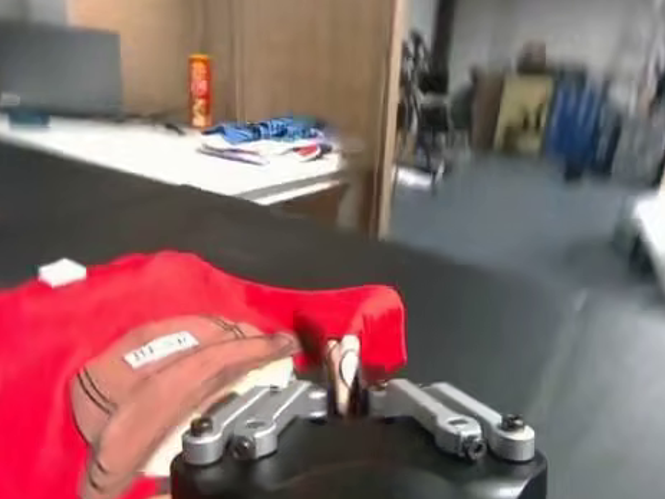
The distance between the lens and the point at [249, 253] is 19.3 inches.
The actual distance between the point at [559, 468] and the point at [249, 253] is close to 13.6 inches.
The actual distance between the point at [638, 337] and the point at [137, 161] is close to 39.2 inches.
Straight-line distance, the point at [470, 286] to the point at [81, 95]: 58.5 inches.
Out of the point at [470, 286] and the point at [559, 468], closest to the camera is the point at [559, 468].
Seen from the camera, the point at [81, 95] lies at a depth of 57.3 inches.
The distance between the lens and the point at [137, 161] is 40.8 inches.
